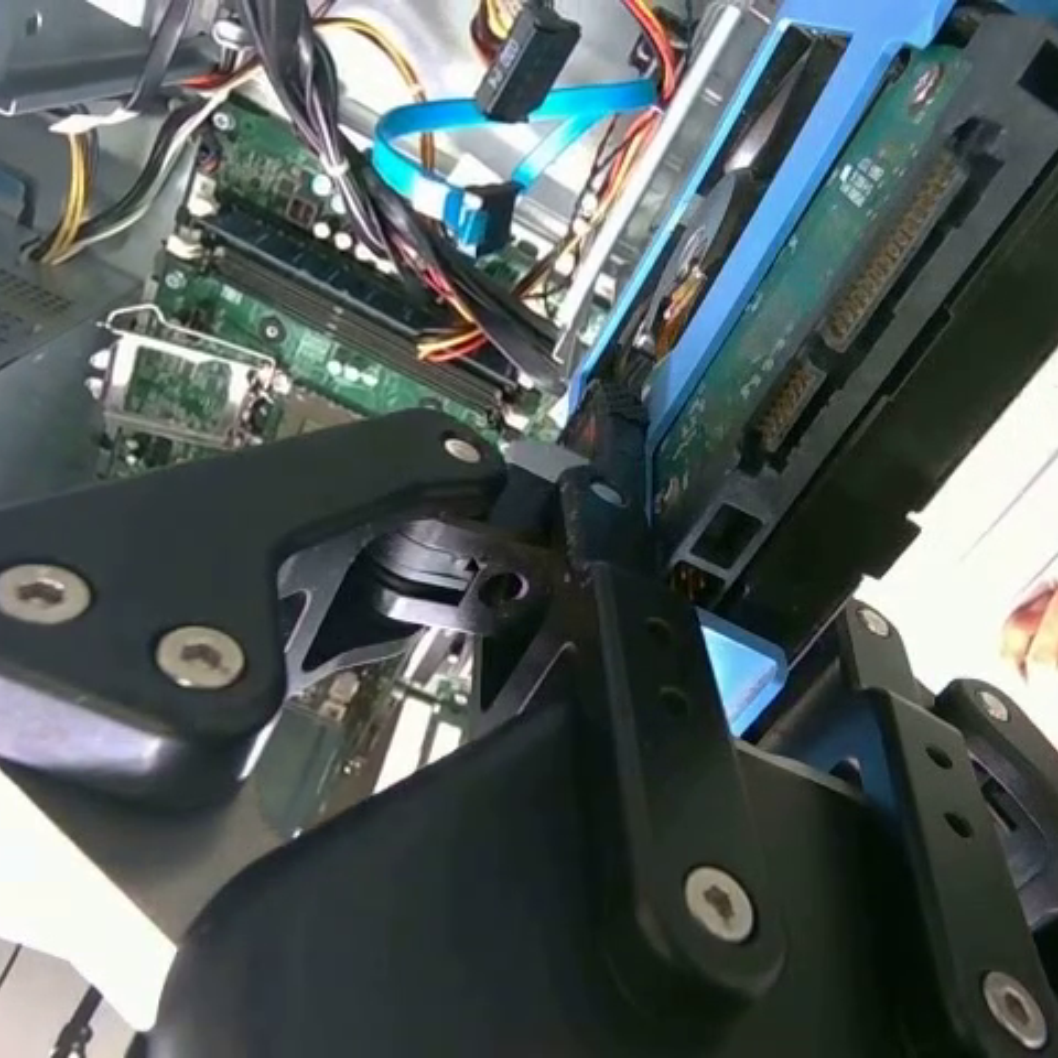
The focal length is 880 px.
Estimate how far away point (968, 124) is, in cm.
9.5
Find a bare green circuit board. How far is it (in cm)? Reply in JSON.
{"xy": [862, 188], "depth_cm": 11.0}
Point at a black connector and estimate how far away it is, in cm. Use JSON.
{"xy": [530, 65], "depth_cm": 18.1}
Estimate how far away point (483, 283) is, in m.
0.304
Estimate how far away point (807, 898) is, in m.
0.075
